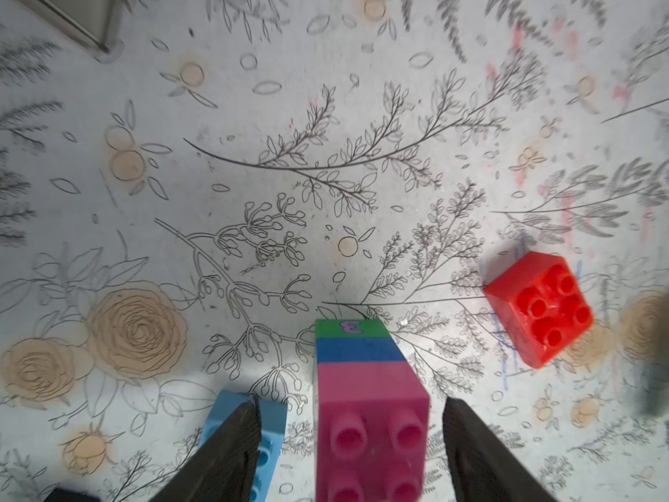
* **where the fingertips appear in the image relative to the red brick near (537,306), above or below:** below
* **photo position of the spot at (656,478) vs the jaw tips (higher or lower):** lower
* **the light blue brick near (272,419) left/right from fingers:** 3.2 cm to the left
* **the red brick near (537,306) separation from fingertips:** 9.3 cm
